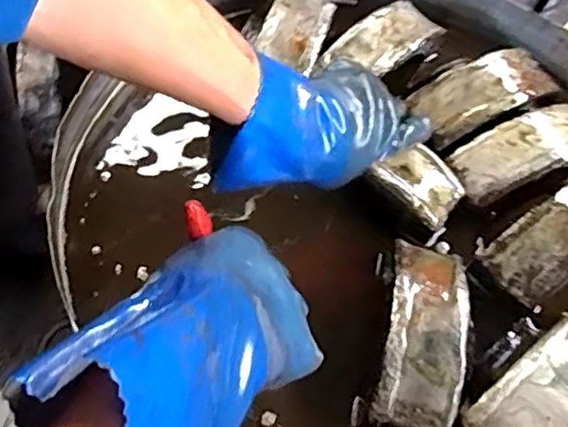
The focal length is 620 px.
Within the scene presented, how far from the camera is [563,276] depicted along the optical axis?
22.10 inches

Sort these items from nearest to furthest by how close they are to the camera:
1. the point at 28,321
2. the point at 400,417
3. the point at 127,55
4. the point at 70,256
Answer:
the point at 127,55
the point at 400,417
the point at 70,256
the point at 28,321

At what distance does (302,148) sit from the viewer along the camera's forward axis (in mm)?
499

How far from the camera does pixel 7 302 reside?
812mm

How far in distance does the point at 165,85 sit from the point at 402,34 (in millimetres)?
323

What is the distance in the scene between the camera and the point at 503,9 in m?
0.701

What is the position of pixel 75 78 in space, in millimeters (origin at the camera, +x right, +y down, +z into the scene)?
(-291, -188, 829)

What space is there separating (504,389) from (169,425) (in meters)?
0.314

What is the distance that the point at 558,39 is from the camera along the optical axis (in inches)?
27.47

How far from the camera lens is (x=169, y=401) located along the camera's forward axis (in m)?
0.262

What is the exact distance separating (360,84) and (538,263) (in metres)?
0.209

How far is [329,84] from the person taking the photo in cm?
53.2

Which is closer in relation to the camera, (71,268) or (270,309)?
(270,309)

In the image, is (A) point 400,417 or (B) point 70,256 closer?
(A) point 400,417

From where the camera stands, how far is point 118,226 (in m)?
0.540

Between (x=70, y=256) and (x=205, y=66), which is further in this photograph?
(x=70, y=256)

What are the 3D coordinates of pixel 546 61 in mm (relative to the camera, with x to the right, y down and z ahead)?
(277, -164, 706)

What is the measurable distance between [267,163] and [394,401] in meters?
0.198

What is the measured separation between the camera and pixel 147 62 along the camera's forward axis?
1.289 ft

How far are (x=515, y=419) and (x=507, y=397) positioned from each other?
1.5 cm

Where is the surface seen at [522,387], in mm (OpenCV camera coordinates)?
(170, 126, 494)

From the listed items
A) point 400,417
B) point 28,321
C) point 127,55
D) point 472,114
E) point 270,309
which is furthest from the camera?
point 28,321

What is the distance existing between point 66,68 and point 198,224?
1.853 ft
